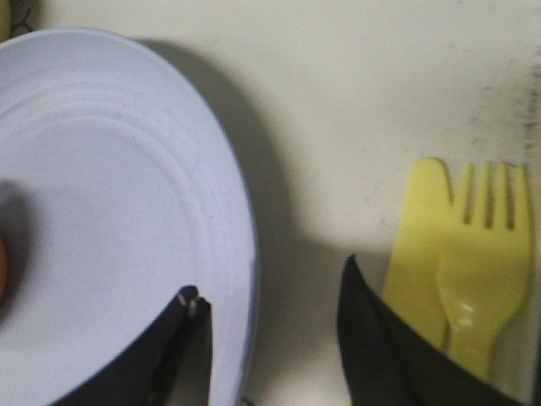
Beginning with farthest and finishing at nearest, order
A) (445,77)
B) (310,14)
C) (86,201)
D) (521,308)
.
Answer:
(86,201) > (310,14) > (445,77) > (521,308)

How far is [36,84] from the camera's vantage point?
0.721 feet

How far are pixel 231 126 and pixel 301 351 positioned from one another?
90 millimetres

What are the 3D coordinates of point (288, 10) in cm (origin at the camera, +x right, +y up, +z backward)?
(0.7, 7.8, -18.2)

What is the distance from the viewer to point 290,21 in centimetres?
18.0

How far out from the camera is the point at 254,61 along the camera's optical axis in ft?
0.60

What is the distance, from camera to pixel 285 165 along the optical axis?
0.562 ft

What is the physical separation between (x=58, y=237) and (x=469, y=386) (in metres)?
0.19

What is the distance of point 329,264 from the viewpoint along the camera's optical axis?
15.9cm

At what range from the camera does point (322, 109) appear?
0.17m

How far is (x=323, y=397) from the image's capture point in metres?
0.15

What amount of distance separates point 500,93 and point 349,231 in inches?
2.59

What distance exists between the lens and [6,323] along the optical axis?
208 mm

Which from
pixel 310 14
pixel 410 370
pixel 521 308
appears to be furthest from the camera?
pixel 310 14

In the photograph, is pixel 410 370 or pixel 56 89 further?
pixel 56 89

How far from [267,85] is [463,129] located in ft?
0.24

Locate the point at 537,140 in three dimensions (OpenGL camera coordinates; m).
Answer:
(0.081, 0.019, -0.140)

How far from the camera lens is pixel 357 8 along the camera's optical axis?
0.17 m

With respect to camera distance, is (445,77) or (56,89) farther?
(56,89)

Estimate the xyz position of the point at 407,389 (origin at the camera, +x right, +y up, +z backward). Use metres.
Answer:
(0.020, -0.028, -0.069)

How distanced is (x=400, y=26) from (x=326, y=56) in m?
0.03

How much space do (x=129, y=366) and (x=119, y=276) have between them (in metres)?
0.12

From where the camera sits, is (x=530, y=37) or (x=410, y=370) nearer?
(x=410, y=370)
